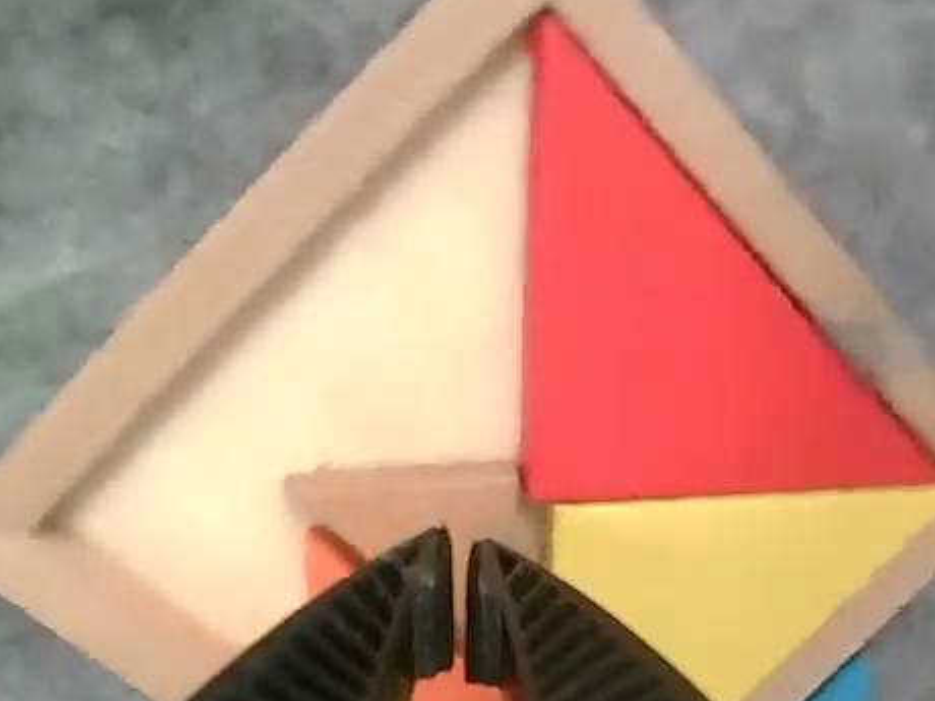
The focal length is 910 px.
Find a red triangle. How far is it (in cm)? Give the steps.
Position in the image: (681, 378)
Endpoints: (523, 434), (744, 246)
Apparent size = √((744 - 523)² + (434 - 246)²) = 290 px
Actual size ≈ 4.3 cm
Depth = focal length × actual size / apparent size = 910 × 4.3 / 290 = 13.5 cm
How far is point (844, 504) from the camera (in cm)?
14.8
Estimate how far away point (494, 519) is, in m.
0.14
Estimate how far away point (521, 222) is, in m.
0.14
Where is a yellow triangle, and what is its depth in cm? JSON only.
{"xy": [726, 582], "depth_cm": 14.8}
